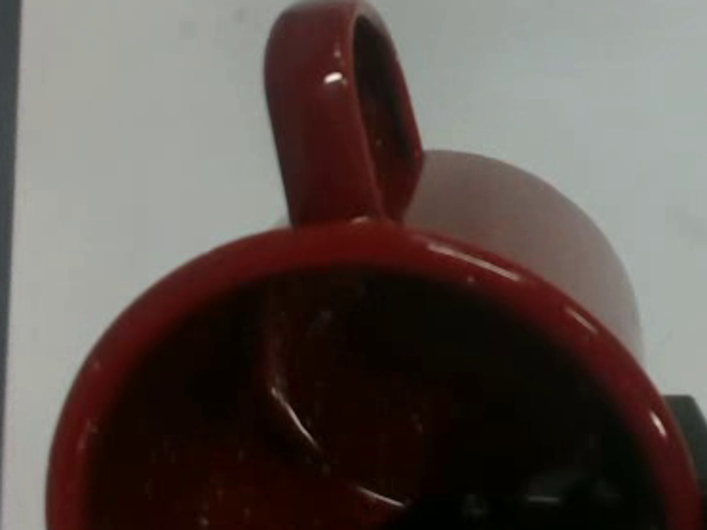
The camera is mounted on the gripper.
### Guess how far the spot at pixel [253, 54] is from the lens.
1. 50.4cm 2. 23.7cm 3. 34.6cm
1

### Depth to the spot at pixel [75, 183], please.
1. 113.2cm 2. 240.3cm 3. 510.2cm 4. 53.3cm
4

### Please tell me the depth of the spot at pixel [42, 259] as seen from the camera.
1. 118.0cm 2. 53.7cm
2

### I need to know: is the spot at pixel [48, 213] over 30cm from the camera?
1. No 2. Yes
2

